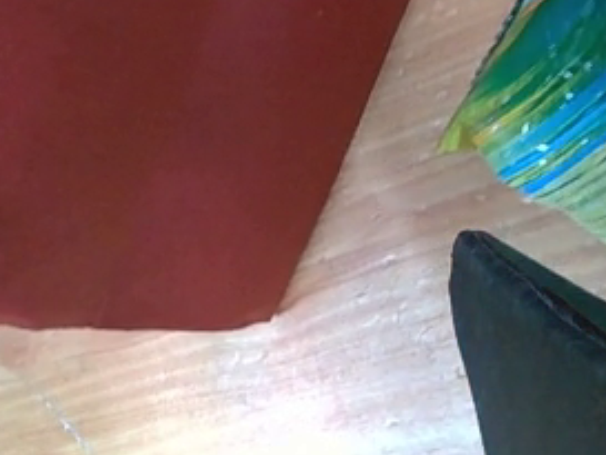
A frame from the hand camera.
Is pixel column 358, row 360 at a shallower depth than pixel column 87, row 140?
=> no
Is pixel column 438, row 433 at a shallower depth than pixel column 593, row 94?
=> no
Is pixel column 165, row 178 at a shallower depth than pixel column 120, row 447?
=> yes
Report the depth value at pixel column 507, row 140. In metres, please. Leave out the unit.
=> 0.16
What is the distance between pixel column 87, row 140 and pixel column 438, row 433, measured point to point in metres? Leave out the unit.
=> 0.11
